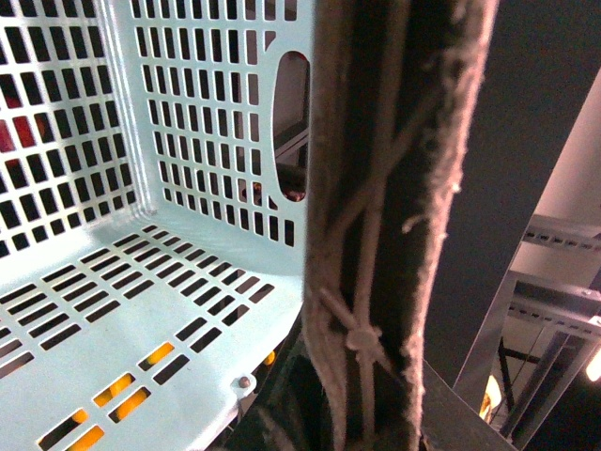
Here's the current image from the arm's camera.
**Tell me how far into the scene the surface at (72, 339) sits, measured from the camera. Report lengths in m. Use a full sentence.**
From where the picture was taken, the surface at (72, 339) is about 0.241 m away.

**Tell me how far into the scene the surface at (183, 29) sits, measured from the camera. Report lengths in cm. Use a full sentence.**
Looking through the camera, the surface at (183, 29) is about 27.0 cm away.

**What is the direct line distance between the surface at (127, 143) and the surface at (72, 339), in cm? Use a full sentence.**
The real-world distance between the surface at (127, 143) and the surface at (72, 339) is approximately 17.0 cm.

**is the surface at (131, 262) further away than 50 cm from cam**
Nope.

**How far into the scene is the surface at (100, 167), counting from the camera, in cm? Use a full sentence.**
The surface at (100, 167) sits 31.3 cm from the camera.

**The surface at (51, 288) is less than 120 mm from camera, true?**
Nope.

